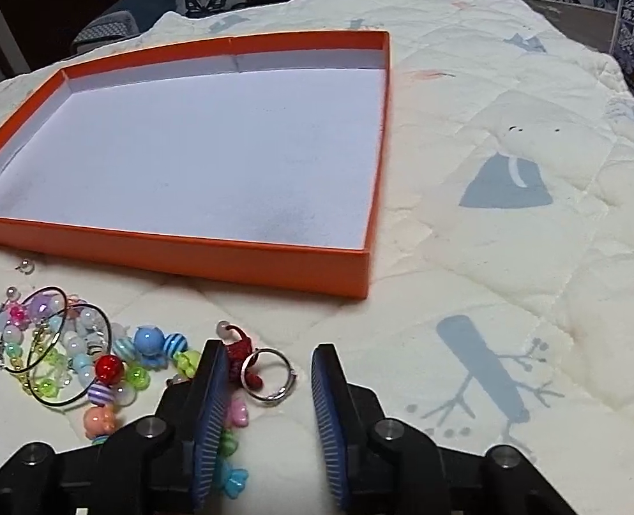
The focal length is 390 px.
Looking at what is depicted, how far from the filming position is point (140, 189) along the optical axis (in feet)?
0.657

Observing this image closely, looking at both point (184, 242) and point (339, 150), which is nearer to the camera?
point (184, 242)

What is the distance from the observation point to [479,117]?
20.4 cm

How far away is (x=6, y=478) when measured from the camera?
0.050 m

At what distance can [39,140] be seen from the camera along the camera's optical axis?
261 millimetres

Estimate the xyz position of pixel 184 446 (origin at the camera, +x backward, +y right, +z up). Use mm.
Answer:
(-71, -26, -40)

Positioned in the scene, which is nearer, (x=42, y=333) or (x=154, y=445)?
(x=154, y=445)

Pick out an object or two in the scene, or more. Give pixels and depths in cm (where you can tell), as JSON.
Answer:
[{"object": "orange tray", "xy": [163, 249], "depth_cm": 14.3}, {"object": "ring", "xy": [269, 375]}]

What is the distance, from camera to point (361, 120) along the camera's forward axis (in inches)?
8.53

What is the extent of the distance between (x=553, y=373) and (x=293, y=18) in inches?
14.50

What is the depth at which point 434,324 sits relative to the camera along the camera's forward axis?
134mm

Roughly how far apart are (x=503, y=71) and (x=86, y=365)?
0.304m

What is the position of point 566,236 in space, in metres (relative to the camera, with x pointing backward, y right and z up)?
(-0.146, 0.110, 0.008)

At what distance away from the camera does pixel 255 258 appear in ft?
0.449

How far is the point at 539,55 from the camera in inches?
9.61

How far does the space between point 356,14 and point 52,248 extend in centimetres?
32.5

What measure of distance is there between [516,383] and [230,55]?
0.914 ft

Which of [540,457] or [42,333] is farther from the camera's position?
[42,333]
